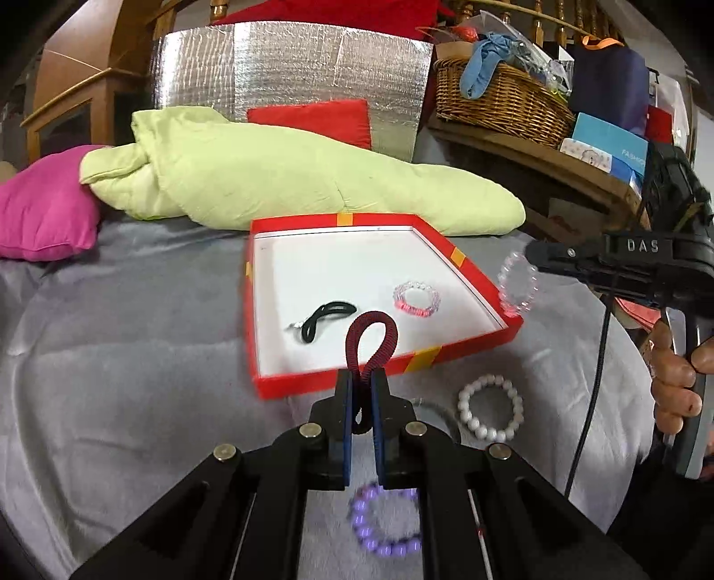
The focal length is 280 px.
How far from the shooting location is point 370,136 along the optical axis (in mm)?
873

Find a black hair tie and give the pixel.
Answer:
(308, 331)

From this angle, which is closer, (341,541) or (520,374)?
(341,541)

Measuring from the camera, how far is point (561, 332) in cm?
30.1

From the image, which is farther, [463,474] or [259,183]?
[259,183]

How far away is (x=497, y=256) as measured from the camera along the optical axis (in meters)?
0.452

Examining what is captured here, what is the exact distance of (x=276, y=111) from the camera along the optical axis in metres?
0.708

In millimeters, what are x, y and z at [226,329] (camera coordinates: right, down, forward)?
(-128, 23, 247)

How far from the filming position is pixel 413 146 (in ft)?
3.007

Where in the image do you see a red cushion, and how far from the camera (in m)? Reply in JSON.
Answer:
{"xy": [313, 121], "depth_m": 0.740}

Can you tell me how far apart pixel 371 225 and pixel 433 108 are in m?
0.814

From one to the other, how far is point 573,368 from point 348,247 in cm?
33.6

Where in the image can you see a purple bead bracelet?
[383, 523]

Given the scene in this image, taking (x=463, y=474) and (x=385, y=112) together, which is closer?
(x=463, y=474)

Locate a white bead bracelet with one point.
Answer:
(490, 407)

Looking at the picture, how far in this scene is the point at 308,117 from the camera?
0.733m

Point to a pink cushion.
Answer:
[44,205]

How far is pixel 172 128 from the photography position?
31.6cm

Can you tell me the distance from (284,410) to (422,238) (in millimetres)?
340

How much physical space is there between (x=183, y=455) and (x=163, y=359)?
0.099m

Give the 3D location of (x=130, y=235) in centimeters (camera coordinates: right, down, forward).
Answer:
(-39.3, -12.4, 34.4)

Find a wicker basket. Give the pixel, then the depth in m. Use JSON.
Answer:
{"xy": [500, 98], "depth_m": 0.513}

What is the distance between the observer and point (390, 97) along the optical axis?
78.6 cm
